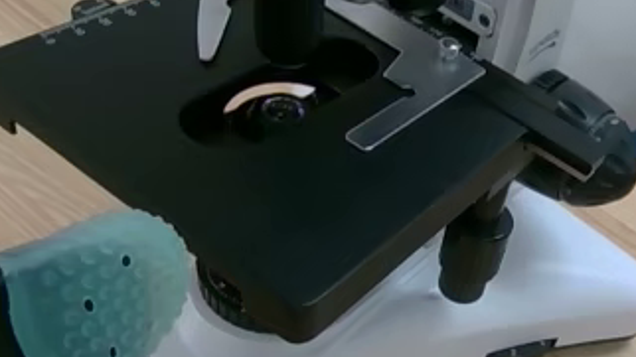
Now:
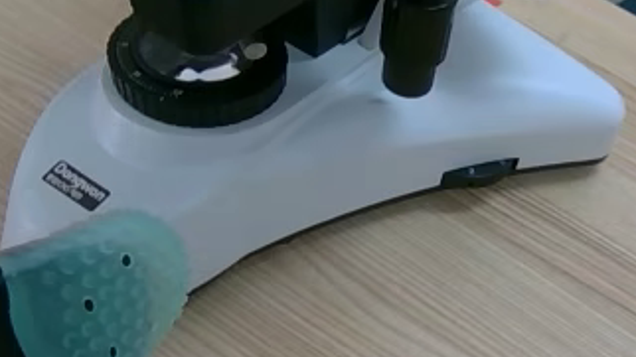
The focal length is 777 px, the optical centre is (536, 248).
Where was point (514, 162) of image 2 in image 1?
[553, 342]
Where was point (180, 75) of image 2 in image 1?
hidden
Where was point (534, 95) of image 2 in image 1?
[574, 282]
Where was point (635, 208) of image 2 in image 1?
out of view
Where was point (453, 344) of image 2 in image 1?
out of view
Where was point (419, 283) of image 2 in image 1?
out of view
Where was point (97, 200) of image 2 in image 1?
out of view
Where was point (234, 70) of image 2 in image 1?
hidden
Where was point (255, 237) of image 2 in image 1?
out of view
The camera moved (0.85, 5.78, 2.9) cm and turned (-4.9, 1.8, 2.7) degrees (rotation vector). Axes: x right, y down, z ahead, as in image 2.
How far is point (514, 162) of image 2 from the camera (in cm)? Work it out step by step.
Match in image 1: (553, 342)
Lens distortion: small
Without the rotation = (553, 342) rotated by (4.9, -1.8, -2.7) degrees = (531, 275)
Disparity in y = 275 - 162 = 113 px
Pixels from centre = 275 - 248 = 27 px
Depth = (focal length · move down - pixels from centre · move ahead) / disparity = (777 · 5.78 - 27 · 2.9) / 113 = (4491.06 - 78.3) / 113 = 4412.76 / 113 = 39.1 cm
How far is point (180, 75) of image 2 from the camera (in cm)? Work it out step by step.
Match in image 1: hidden, so can't triangulate
Depth by eye ≈ 27.9 cm
